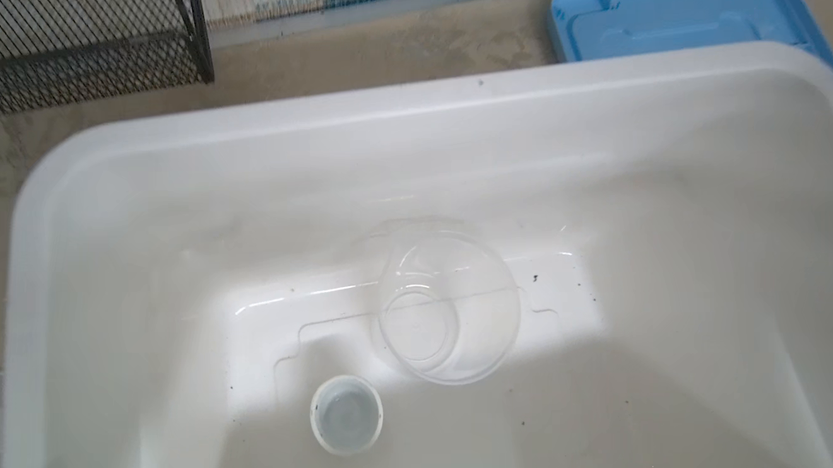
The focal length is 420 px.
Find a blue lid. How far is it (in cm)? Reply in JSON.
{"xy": [670, 7], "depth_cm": 39.9}
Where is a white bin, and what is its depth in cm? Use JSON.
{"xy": [746, 374], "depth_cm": 21.9}
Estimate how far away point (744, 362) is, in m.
0.221
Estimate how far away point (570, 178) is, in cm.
25.2
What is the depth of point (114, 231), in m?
0.170
